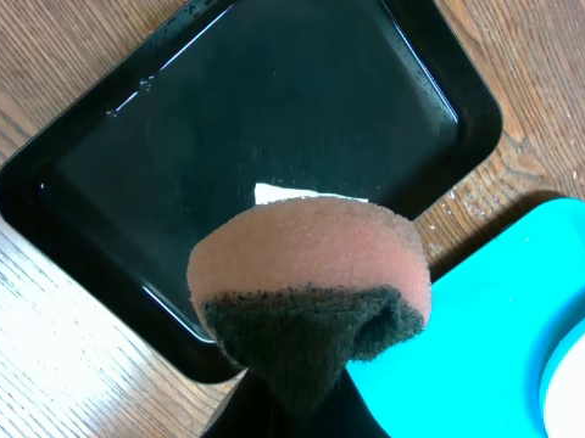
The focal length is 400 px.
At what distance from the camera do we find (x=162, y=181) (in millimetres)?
266

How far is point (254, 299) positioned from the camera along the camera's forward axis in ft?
0.232

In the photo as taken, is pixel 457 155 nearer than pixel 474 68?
No

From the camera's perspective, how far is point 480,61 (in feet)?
0.947

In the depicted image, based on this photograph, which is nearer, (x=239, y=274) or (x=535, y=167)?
(x=239, y=274)

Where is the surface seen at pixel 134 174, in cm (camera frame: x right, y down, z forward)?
(-10.4, -2.9, 26.2)

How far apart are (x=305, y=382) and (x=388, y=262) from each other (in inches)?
1.09

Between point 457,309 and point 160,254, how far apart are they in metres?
0.240

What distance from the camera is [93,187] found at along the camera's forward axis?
0.850 ft

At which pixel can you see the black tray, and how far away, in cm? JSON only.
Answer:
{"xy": [269, 110], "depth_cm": 26.8}

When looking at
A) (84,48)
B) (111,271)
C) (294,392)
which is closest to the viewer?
(294,392)

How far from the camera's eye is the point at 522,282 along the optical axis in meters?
0.332

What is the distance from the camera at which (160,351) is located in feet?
0.835

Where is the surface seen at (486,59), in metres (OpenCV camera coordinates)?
(0.143, -0.118, 0.289)

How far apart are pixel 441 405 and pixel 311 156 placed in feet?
0.819

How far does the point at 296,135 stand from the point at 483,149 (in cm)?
12.6

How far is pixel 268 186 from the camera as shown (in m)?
0.279

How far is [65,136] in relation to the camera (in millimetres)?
237
